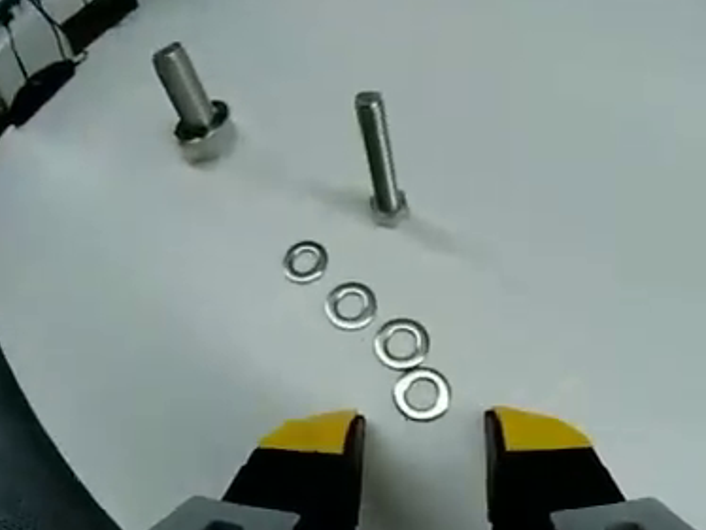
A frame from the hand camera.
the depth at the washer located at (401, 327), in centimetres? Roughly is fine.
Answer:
14cm.
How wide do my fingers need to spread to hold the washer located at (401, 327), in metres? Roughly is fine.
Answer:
0.02m.
